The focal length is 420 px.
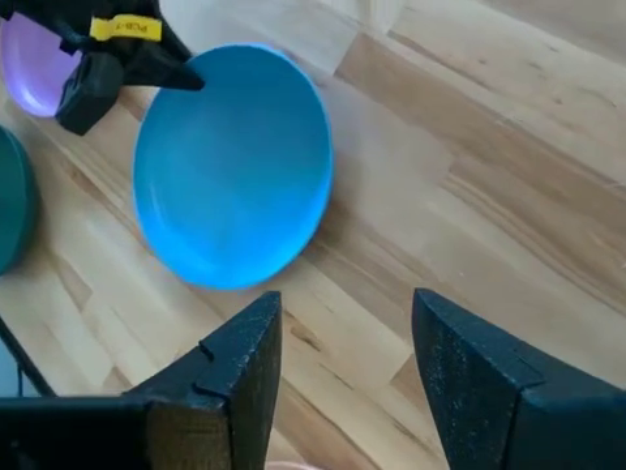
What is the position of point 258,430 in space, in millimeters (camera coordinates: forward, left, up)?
(77, 10, -36)

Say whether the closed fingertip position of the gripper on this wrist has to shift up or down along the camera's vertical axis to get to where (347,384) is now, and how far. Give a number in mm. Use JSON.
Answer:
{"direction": "down", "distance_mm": 97}

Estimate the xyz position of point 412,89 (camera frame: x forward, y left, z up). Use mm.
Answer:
(309, -73, 107)

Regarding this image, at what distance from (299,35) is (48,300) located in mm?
405

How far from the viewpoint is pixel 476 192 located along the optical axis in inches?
11.41

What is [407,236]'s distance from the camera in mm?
309

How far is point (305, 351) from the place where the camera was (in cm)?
34.3

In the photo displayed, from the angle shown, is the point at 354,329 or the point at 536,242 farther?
the point at 354,329

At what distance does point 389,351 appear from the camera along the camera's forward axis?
1.032 ft

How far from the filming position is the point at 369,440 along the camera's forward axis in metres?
0.320

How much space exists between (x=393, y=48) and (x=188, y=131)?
0.635 ft

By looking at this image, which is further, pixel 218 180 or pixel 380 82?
pixel 218 180

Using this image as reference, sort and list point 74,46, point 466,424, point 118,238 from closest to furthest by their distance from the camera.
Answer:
1. point 466,424
2. point 74,46
3. point 118,238

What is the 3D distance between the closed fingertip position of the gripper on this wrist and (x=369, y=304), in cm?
21.7

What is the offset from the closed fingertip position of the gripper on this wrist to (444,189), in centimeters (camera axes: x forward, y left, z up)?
(19.0, -8.3, 5.0)

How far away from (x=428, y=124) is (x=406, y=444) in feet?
0.765

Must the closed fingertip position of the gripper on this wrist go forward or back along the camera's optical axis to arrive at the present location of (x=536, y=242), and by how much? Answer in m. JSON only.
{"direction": "forward", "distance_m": 0.165}

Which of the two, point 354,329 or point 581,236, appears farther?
point 354,329

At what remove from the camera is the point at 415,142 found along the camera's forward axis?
0.308 m

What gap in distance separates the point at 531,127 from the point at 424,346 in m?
0.236

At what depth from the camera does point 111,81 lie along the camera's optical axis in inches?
10.69

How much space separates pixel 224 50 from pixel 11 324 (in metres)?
0.434

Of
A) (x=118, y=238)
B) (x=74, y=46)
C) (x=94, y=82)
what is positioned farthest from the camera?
(x=118, y=238)

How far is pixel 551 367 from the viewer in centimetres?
6.7

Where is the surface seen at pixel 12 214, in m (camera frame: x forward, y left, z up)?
(0.504, 0.366, 0.025)

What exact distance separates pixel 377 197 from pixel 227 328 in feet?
0.822

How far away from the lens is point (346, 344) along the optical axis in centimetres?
32.8
